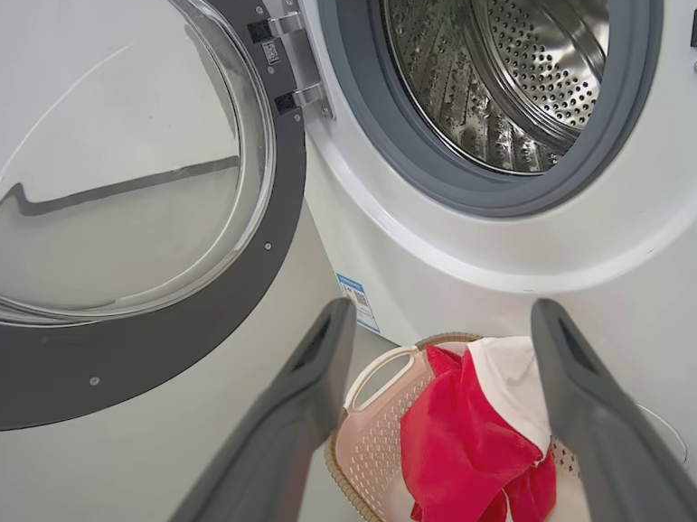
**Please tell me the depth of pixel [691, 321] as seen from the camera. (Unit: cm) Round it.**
31 cm

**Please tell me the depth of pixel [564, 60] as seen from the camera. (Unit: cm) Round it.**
61 cm

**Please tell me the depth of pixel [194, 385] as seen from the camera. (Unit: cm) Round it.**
85 cm

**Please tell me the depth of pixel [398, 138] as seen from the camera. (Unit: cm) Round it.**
51 cm

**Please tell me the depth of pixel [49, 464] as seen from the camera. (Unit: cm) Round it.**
80 cm

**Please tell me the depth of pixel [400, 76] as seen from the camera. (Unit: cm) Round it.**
54 cm

